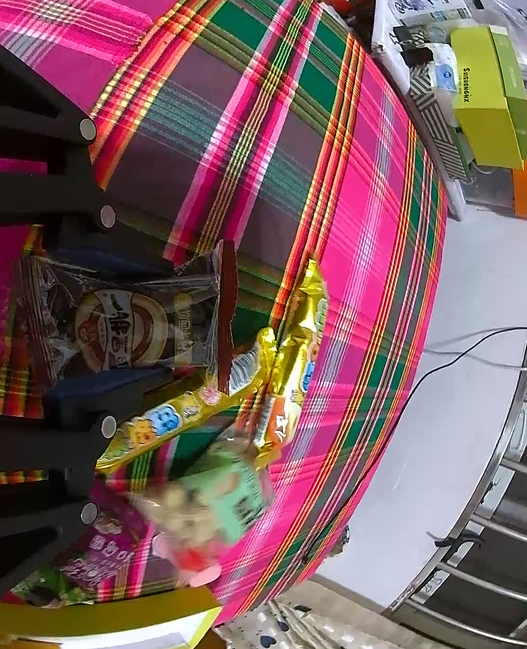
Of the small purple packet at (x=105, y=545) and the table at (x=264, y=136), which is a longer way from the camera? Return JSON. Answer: {"result": "table"}
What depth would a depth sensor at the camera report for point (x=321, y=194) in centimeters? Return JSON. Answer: {"result_cm": 18.7}
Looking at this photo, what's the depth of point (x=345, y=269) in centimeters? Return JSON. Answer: {"result_cm": 22.2}
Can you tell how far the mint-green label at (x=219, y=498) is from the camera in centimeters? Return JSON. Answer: {"result_cm": 12.8}
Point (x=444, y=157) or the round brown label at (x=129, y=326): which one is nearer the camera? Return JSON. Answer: {"result": "round brown label at (x=129, y=326)"}
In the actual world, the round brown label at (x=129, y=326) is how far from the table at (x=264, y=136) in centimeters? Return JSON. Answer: {"result_cm": 13.0}
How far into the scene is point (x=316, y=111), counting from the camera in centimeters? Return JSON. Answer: {"result_cm": 16.8}
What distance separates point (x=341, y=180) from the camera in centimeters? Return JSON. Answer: {"result_cm": 19.9}
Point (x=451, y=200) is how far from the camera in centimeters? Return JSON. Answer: {"result_cm": 52.2}
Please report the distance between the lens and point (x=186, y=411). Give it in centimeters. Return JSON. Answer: {"result_cm": 12.6}
